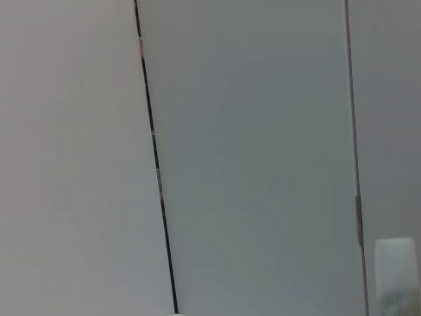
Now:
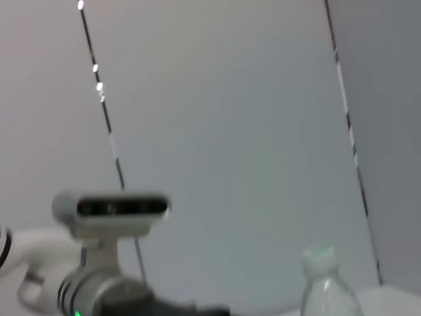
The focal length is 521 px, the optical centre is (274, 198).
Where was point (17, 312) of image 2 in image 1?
out of view
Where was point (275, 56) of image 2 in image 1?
[55, 21]
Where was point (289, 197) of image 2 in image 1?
[64, 203]
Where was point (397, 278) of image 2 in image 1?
[193, 304]
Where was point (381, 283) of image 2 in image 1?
[176, 311]
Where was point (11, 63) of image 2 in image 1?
out of view
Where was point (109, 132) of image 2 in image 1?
out of view
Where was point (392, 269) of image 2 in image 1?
[188, 294]
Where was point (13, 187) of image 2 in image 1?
out of view
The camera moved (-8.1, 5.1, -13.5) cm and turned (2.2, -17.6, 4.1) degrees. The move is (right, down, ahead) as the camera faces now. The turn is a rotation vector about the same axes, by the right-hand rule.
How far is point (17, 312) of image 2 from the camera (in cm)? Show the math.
Same point in image 1: out of view, so can't triangulate
Estimated depth ≈ 77.1 cm
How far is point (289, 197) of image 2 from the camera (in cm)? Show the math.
Same point in image 1: (64, 203)
Lens distortion: small
Without the rotation = (64, 203) rotated by (-2.2, 17.6, -4.1) degrees = (236, 231)
Parallax in x = 236 − 289 = -53 px
Pixels from centre = 236 − 274 = -38 px
Depth = (focal length × move right − pixels from centre × move ahead) ÷ parallax = (521 × (-8.1) − (-38) × (-13.5)) ÷ (-53) = (-4220.1 − 513) ÷ (-53) = -4733.1 ÷ (-53) = 89.3 cm
